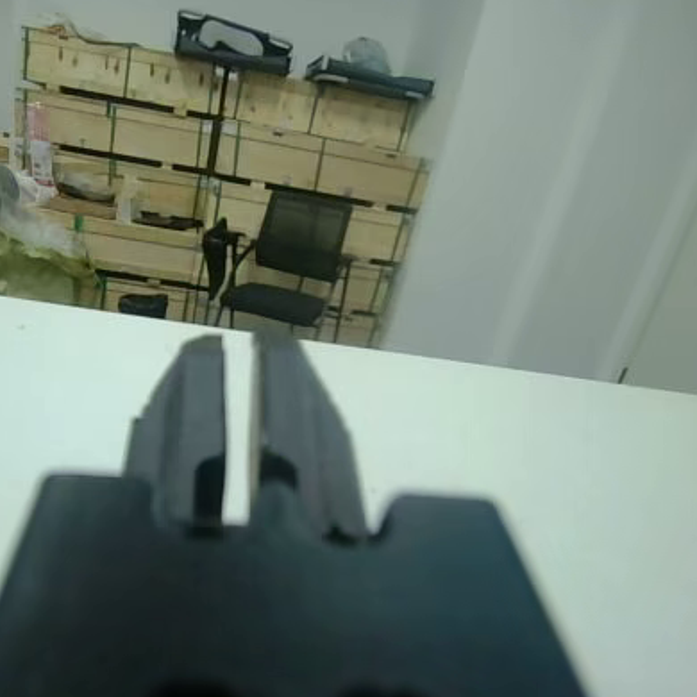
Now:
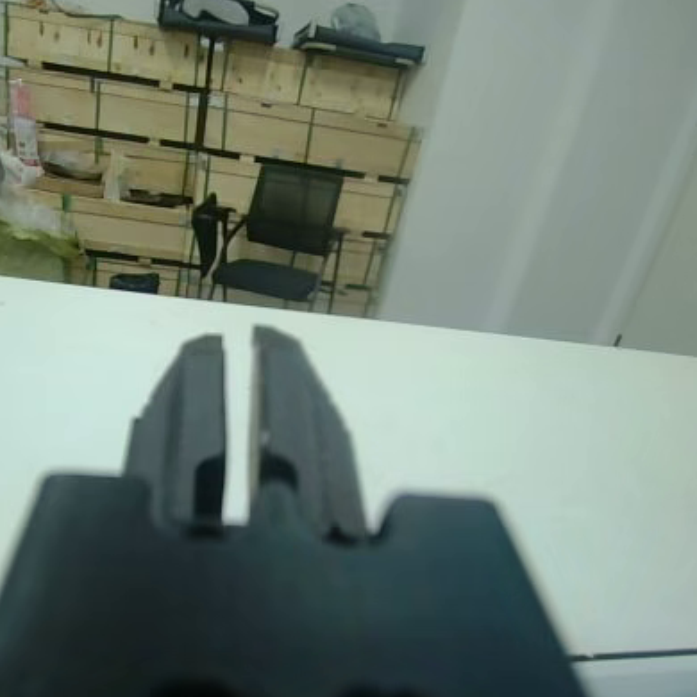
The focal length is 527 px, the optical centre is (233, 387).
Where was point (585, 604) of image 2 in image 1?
[609, 655]
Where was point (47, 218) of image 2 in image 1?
[59, 238]
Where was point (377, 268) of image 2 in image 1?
[384, 295]
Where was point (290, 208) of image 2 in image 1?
[299, 234]
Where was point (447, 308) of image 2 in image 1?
[453, 336]
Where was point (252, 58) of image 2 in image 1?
[265, 87]
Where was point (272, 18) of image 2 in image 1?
[286, 50]
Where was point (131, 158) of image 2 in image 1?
[144, 181]
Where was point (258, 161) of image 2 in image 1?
[268, 188]
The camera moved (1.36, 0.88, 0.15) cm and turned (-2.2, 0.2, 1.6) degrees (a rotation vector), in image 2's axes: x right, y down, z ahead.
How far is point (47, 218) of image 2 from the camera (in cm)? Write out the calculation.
In image 1: (59, 238)
Lens distortion: small
Corrected for the turn = (59, 238) rotated by (2.2, -0.2, -1.6) degrees = (51, 221)
Shift in x = 51 - 47 = 4 px, too small to triangulate
Depth ≈ 234.0 cm
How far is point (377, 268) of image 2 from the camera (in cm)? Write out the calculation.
In image 1: (384, 295)
Lens distortion: small
Corrected for the turn = (384, 295) rotated by (2.2, -0.2, -1.6) degrees = (380, 270)
Shift in x = 380 - 377 = 3 px, too small to triangulate
Depth ≈ 281.7 cm
